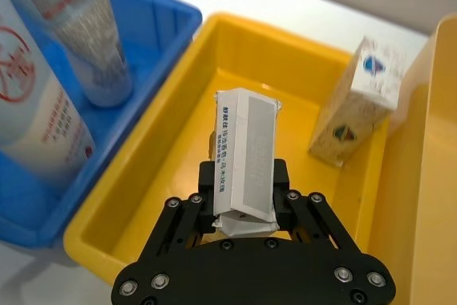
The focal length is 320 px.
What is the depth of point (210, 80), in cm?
32.9
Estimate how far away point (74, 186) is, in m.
0.197
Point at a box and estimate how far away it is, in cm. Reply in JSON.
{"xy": [366, 95], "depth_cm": 21.6}
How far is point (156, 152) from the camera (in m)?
0.256
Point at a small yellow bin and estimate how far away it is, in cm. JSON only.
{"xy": [237, 52], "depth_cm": 30.8}
